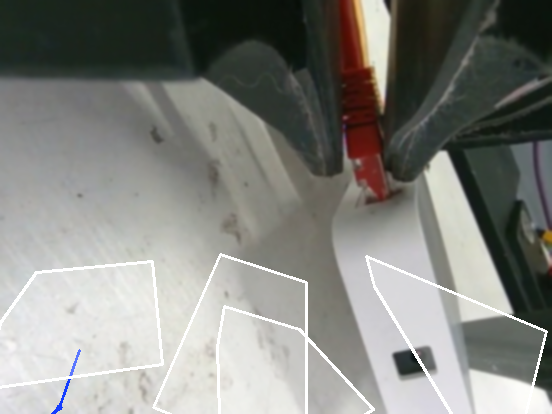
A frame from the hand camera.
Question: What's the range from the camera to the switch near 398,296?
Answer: 13.3 centimetres

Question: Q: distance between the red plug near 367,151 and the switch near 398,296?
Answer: 3.7 centimetres

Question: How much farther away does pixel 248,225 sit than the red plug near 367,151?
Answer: 3.1 centimetres

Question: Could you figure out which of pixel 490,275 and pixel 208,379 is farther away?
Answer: pixel 490,275

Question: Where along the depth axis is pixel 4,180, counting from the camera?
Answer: 11.4 centimetres

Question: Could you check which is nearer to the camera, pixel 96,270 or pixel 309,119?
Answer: pixel 309,119

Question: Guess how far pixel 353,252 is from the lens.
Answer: 13.3 centimetres

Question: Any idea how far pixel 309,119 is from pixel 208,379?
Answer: 7.3 centimetres

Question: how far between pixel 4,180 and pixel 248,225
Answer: 7.0 centimetres

